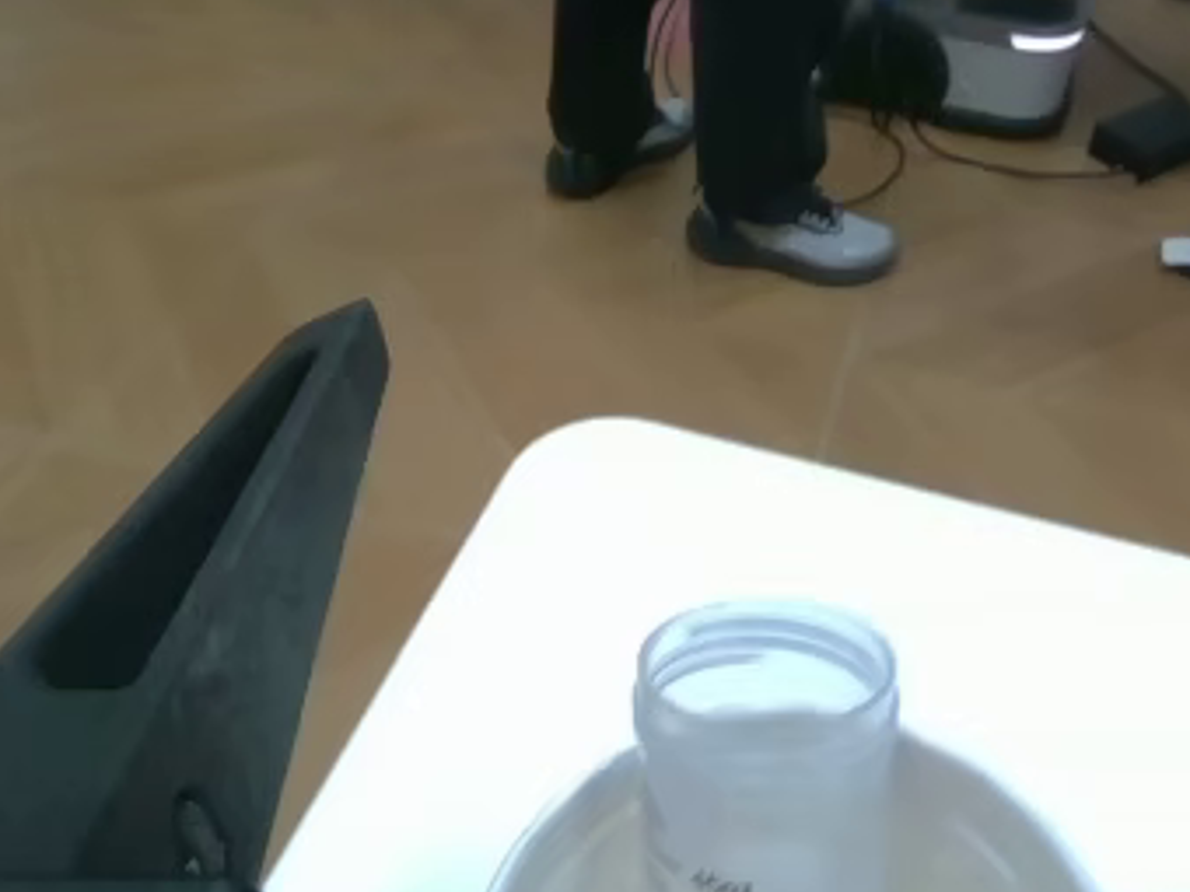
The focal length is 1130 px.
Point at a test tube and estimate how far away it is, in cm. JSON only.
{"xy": [764, 673], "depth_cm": 16.0}
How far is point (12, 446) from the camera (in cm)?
120.5
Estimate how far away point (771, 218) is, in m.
1.43
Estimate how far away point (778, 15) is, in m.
1.21
